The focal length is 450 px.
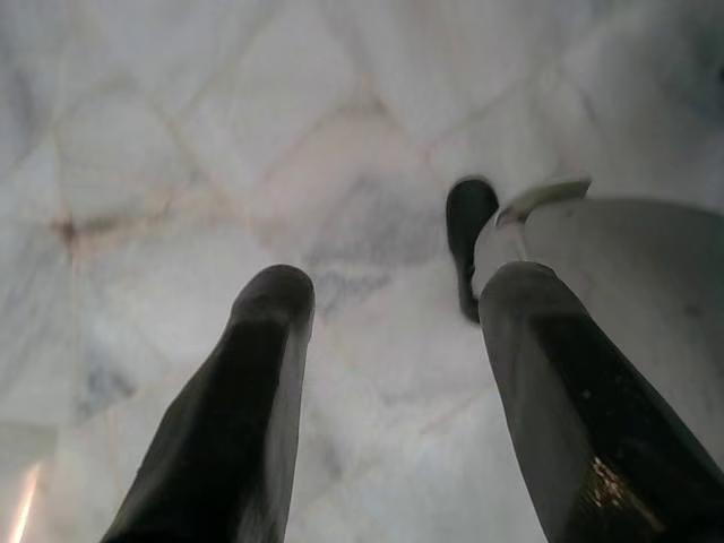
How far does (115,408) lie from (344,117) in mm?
525

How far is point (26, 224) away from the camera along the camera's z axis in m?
0.64

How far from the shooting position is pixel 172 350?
63.7 centimetres

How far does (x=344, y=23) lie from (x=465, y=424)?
54.3 centimetres

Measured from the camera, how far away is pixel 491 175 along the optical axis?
1.879 feet

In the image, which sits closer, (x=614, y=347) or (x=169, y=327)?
(x=614, y=347)

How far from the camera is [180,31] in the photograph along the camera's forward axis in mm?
586

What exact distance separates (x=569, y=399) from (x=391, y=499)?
0.64 m

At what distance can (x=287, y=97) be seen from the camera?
23.01 inches

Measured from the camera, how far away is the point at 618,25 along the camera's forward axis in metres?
0.54

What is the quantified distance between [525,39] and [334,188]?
0.30 m

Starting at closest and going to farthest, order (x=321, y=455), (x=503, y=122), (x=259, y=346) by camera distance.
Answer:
(x=259, y=346), (x=503, y=122), (x=321, y=455)

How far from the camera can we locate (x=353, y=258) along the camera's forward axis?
0.60 m

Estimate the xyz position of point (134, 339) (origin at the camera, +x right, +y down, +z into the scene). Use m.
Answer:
(-0.324, 0.095, 0.641)

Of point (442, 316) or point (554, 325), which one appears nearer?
point (554, 325)

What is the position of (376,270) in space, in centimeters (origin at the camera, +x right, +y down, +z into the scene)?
(1.8, -0.3, 59.9)

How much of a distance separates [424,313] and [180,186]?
1.213 ft

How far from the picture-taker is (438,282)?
59.3cm

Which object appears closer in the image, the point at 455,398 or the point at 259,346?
the point at 259,346

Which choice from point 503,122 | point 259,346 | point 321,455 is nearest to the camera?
point 259,346

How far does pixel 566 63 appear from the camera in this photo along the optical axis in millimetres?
551

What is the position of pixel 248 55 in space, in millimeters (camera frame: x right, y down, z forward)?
(-147, -280, 582)

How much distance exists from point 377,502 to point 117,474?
0.39 metres
